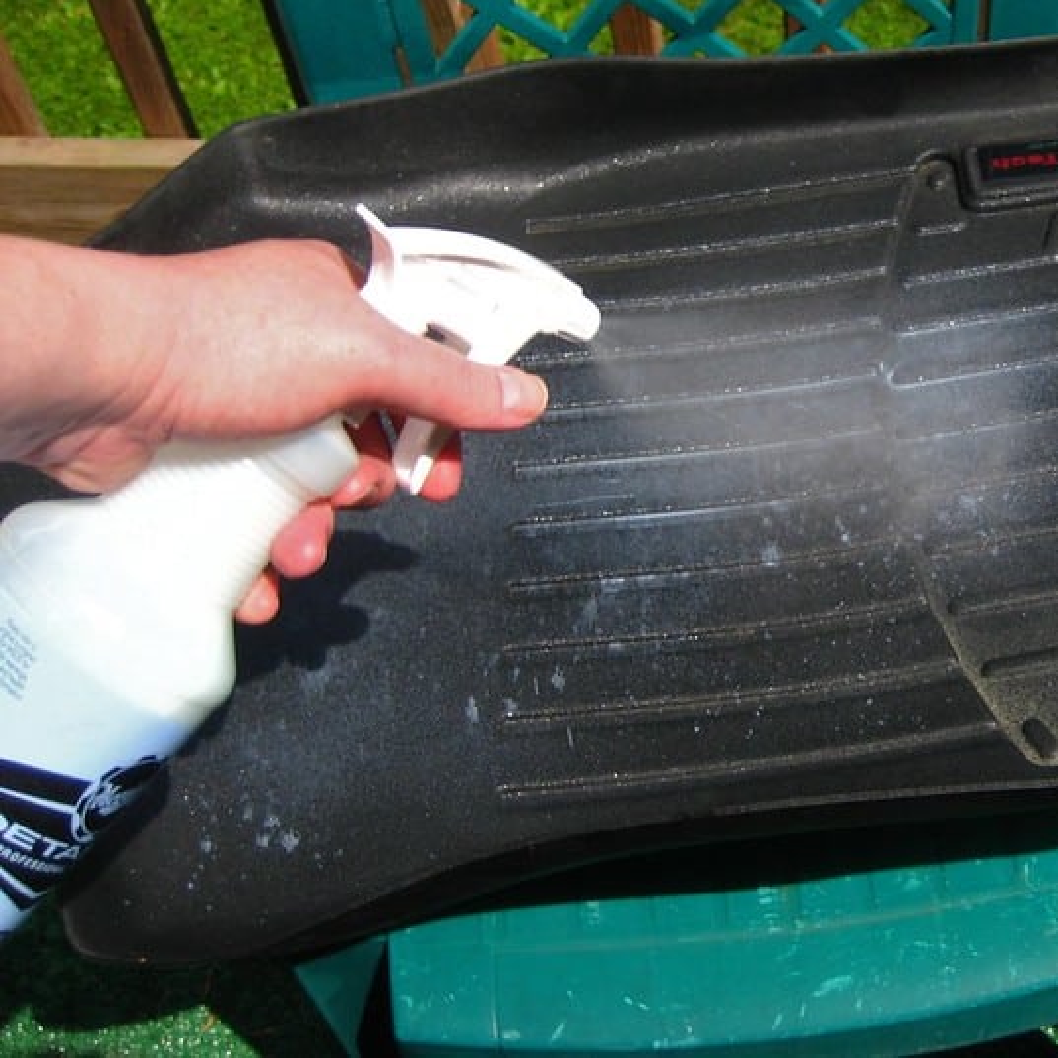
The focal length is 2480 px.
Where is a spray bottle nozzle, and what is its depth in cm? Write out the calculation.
Location: (465, 308)
Edge pixels: (395, 471), (513, 249)
Size in pixels = sqrt((513 - 395)^2 + (471 - 249)^2) = 251 px
True size: about 10.7 cm
Distance = focal length * true size / size in pixels = 2480 * 10.7 / 251 = 105.7 cm
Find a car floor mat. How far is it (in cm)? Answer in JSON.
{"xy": [836, 483], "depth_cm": 116.3}
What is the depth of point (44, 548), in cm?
97.3
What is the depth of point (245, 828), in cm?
108.1
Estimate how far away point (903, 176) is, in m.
1.241
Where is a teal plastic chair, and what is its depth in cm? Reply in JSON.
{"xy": [865, 940], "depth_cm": 113.6}
